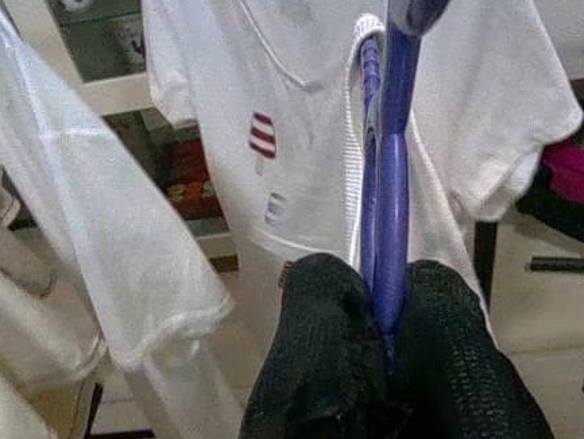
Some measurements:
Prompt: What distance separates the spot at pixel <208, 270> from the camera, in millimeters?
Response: around 409 mm

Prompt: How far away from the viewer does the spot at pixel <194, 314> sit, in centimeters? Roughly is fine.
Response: around 40 cm

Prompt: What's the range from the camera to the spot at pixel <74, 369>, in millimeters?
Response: around 490 mm

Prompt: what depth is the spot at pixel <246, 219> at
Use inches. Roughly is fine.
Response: around 23 in

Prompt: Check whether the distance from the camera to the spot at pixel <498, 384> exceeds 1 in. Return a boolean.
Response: true

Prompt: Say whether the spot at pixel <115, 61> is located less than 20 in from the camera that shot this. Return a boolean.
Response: false

